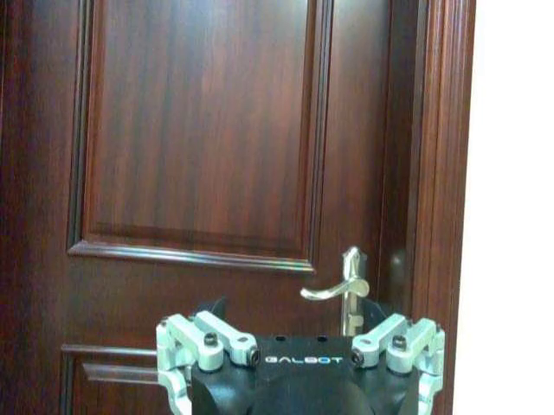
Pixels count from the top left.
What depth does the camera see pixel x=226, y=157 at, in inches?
20.2 inches

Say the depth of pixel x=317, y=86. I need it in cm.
51.6 centimetres

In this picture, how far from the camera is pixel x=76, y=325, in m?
0.494 metres

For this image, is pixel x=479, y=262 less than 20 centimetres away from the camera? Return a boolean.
false

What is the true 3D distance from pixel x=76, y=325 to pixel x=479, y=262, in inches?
27.0 inches

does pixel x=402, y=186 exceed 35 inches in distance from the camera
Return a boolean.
false

